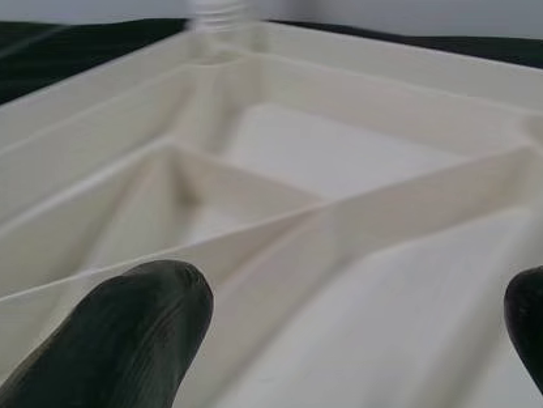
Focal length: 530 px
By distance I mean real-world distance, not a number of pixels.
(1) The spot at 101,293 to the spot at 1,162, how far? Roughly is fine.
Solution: around 22 cm
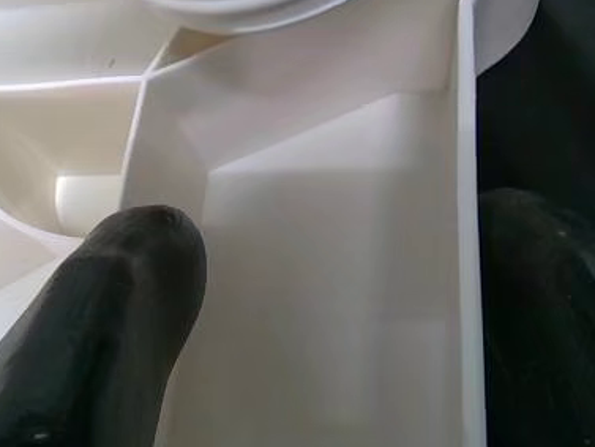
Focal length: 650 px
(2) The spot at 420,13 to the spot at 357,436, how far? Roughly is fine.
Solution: around 7 cm
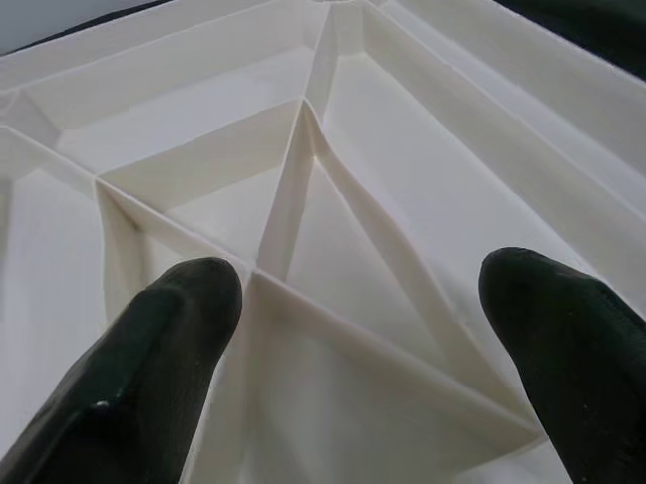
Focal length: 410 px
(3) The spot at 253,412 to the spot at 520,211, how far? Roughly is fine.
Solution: around 12 cm
